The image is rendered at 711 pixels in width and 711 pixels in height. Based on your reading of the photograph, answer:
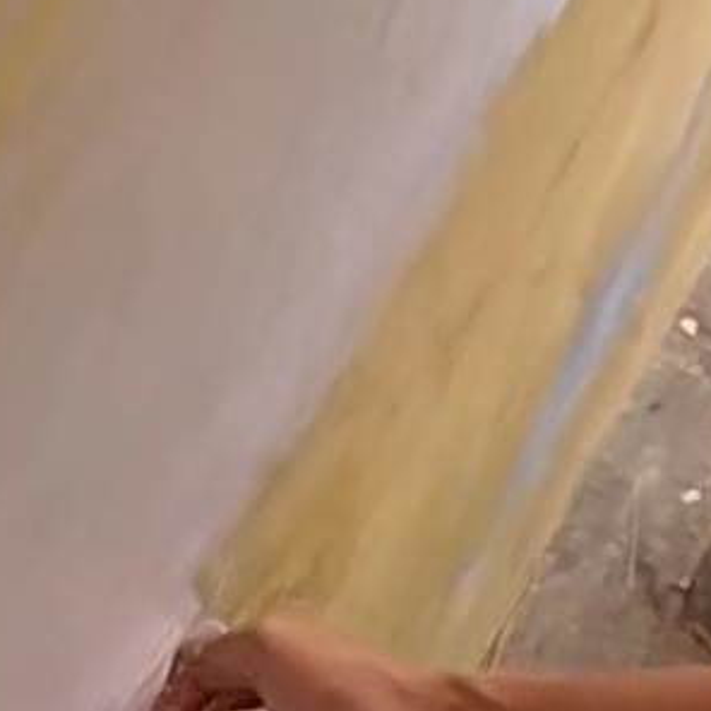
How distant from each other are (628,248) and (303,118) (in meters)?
0.77

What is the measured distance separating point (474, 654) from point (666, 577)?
0.17m

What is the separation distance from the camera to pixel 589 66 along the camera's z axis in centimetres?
87.9

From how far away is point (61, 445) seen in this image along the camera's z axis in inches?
21.51

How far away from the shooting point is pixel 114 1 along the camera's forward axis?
0.44 metres

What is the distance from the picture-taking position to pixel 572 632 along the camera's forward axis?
57.01 inches

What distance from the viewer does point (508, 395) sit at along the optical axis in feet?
3.56

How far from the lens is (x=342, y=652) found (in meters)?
0.57

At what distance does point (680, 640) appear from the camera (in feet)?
4.76

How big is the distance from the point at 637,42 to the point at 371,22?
38.3 cm

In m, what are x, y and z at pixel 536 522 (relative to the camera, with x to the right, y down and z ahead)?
(0.151, 0.139, 1.462)

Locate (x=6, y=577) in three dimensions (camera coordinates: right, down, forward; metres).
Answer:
(-0.108, 0.069, 0.553)

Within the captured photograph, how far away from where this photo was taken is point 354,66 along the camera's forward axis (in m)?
0.60

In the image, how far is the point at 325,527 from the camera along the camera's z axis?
0.86m

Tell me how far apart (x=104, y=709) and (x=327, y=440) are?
0.593 ft

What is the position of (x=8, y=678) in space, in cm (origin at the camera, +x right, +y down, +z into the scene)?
(-11.2, 10.4, 57.5)
